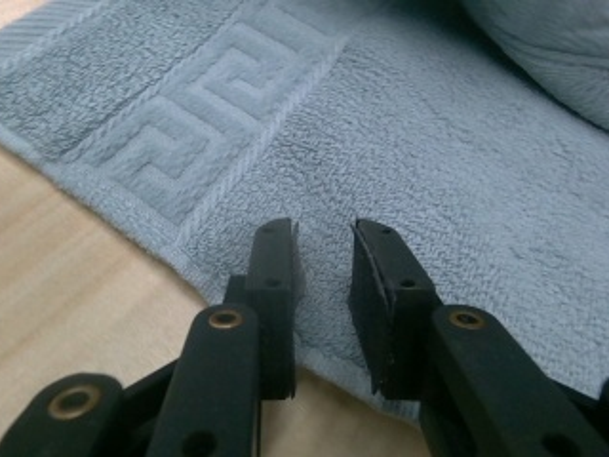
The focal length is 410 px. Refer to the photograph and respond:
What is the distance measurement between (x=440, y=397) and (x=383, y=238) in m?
0.036

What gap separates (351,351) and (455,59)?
140 millimetres

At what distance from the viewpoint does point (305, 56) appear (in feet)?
0.541

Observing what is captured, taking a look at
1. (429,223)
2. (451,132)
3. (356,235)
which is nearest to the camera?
(356,235)

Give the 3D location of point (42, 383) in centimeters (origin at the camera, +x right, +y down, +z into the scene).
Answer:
(-6.4, 3.8, 9.7)

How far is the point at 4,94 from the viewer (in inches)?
4.70

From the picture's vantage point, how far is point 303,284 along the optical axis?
4.09 inches

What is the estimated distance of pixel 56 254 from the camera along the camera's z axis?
0.112m

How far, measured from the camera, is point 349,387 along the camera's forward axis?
3.60 inches

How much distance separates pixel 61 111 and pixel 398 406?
124 millimetres

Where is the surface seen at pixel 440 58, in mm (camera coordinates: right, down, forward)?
(58, -72, 178)

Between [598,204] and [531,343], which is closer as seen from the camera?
[531,343]

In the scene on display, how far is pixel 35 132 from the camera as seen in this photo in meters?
0.113

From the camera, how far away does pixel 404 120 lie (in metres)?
0.156

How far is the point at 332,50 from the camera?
0.169m

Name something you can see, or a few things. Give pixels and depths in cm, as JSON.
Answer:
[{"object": "blue towel", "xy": [469, 162], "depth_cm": 14.8}]

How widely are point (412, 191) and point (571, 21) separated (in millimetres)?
94
